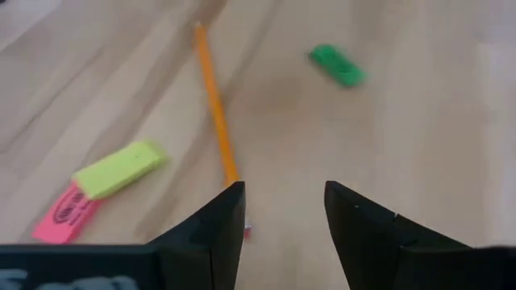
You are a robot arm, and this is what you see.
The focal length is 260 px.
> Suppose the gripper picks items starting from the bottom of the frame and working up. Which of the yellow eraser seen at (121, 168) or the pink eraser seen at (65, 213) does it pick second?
the yellow eraser
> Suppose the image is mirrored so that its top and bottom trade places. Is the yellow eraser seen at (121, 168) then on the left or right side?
left
